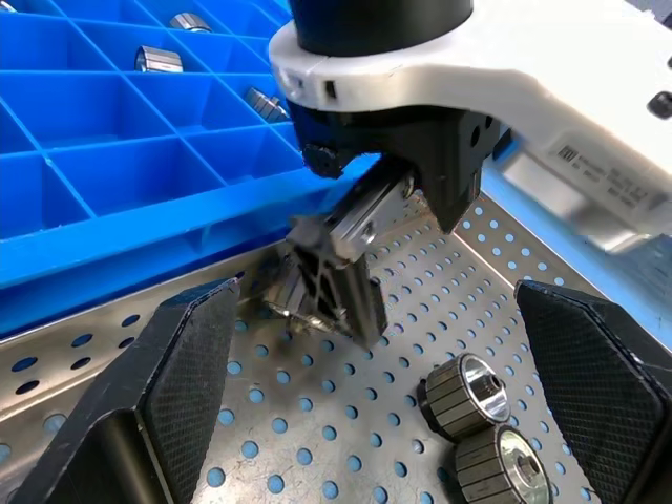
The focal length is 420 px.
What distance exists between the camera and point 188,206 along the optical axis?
0.443ft

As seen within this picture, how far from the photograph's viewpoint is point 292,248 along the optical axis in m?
0.149

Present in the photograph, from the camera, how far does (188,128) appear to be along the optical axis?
251 mm

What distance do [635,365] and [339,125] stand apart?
0.080 metres

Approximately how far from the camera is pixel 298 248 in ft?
0.475

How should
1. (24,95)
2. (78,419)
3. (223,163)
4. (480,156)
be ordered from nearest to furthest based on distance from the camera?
(78,419) → (480,156) → (24,95) → (223,163)

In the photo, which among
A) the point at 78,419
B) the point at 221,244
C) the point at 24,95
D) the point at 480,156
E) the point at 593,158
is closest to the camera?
the point at 78,419

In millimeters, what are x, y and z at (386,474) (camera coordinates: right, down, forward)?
(23, 89, 167)

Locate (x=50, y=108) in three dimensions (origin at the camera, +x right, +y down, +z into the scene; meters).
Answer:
(-0.126, -0.066, 0.186)

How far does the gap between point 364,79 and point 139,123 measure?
6.05 inches

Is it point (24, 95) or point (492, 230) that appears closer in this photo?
point (24, 95)

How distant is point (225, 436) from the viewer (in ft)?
0.489

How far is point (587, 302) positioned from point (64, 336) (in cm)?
13.2

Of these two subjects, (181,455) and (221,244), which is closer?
(181,455)

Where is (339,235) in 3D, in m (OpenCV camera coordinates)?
(0.003, -0.005, 0.122)

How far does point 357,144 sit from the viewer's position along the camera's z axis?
0.112m

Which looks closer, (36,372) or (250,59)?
(36,372)

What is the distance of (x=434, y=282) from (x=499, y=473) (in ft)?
0.412

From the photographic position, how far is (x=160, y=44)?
0.823 ft

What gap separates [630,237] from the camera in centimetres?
8.8

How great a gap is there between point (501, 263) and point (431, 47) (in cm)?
24.6

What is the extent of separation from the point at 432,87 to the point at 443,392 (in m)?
0.142

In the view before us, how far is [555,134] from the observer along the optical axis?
78mm
